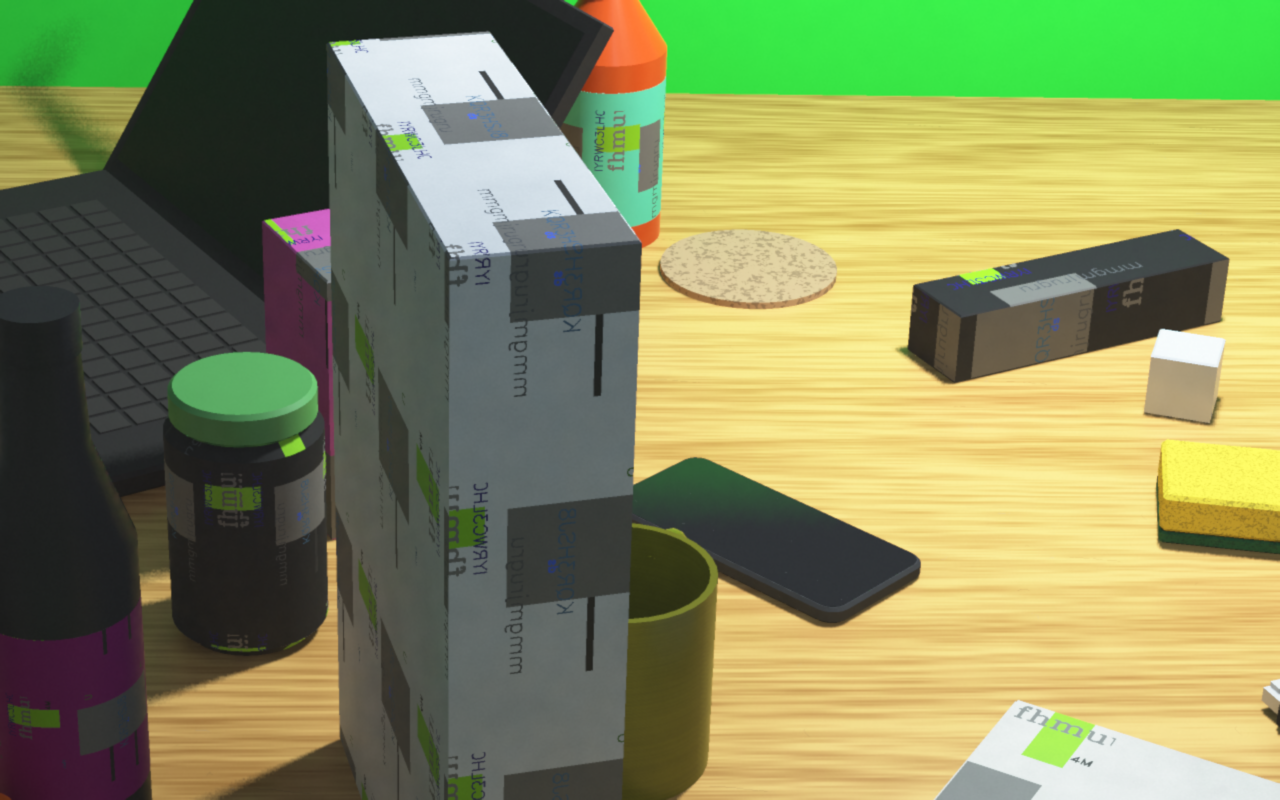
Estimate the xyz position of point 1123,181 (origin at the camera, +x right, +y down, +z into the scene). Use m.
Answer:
(0.293, -0.133, 1.689)

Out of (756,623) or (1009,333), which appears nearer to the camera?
(756,623)

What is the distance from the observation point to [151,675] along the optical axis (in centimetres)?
116.7

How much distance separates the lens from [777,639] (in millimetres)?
1208

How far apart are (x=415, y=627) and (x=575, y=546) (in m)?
0.084

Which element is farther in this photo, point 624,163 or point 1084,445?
point 624,163

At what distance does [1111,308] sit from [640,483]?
1.004 feet

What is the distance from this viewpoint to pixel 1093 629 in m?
1.225

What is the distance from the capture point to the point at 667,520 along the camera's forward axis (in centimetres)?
128.2

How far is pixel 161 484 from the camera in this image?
130.8 centimetres

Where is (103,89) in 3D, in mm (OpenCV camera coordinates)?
(-341, -197, 1769)

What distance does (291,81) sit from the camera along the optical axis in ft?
4.965

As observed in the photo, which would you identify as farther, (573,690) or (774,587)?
(774,587)

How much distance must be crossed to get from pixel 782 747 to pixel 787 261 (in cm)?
47.6

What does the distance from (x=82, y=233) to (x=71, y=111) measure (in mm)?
221

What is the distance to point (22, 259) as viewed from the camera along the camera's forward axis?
1.503 metres

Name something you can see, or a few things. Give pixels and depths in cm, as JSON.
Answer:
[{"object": "jar", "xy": [246, 503], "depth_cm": 114.2}, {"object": "cube", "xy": [1184, 376], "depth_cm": 139.7}]

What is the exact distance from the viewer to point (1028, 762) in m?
1.095
